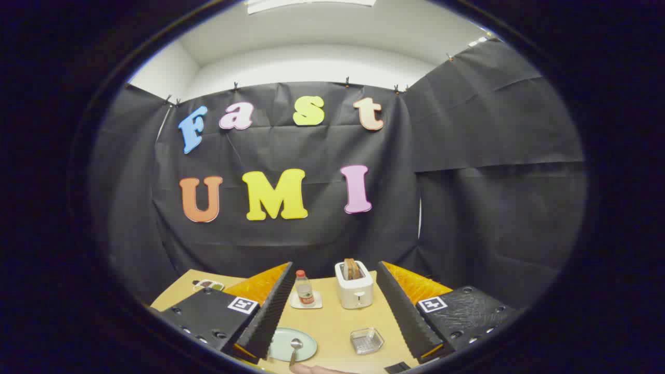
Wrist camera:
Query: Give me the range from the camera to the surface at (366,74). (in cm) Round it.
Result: about 107 centimetres
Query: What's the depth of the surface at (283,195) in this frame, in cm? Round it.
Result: about 90 centimetres
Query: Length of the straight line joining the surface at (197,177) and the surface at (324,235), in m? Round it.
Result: about 0.89 metres
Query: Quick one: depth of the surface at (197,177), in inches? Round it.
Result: about 31 inches
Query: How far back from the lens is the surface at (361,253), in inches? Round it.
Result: about 38 inches
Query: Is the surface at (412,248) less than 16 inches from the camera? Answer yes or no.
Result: no
